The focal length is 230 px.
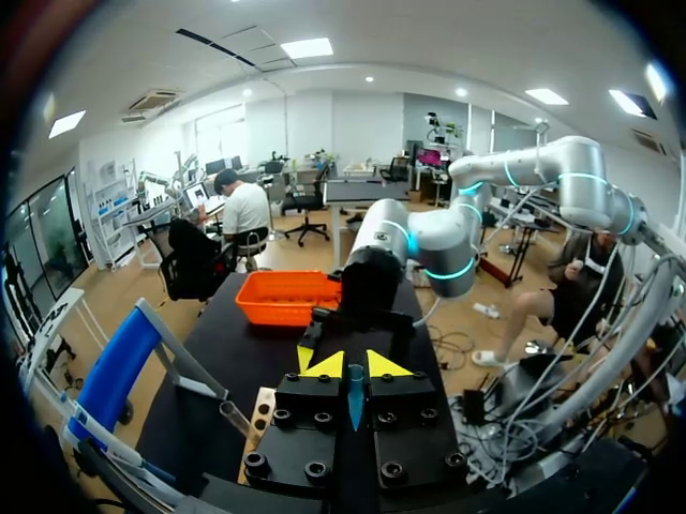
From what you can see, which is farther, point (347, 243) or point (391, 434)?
point (347, 243)

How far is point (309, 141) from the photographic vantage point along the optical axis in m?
4.397

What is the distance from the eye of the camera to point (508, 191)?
3.389 metres

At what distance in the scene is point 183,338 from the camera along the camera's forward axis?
1.386 m

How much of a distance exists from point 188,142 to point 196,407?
6537mm

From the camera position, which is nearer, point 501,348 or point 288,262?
point 501,348

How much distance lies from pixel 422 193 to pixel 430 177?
402mm

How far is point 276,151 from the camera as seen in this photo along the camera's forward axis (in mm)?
4430

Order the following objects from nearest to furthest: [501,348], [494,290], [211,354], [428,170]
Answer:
[211,354] → [501,348] → [494,290] → [428,170]

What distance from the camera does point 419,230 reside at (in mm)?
370

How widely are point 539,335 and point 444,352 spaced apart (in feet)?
3.369

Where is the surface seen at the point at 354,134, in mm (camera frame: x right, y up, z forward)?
(-3, 2919, 4354)

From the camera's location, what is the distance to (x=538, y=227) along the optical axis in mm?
1532

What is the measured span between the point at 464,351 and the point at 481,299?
695 millimetres

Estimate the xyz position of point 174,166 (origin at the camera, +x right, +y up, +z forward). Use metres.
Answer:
(-4.250, 2.404, 3.703)

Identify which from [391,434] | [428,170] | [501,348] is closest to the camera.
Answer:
[391,434]

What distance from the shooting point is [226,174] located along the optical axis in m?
1.580

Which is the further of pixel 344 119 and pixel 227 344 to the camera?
pixel 344 119

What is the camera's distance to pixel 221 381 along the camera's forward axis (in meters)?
0.419

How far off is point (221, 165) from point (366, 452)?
233.32 inches

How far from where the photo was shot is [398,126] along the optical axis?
170.00 inches

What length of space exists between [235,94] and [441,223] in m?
4.875

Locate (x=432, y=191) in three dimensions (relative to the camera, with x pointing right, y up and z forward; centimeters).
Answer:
(170.2, 168.1, 456.8)
